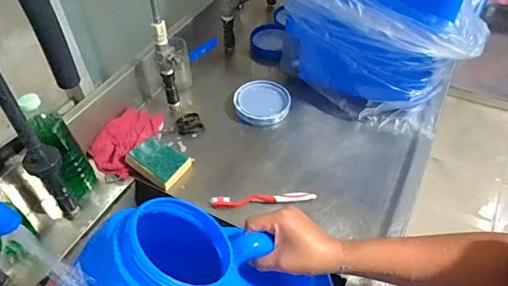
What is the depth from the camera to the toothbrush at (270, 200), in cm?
70.9
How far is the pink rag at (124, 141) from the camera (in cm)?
79.9
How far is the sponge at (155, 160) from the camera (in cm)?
75.0
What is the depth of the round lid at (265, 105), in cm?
87.0
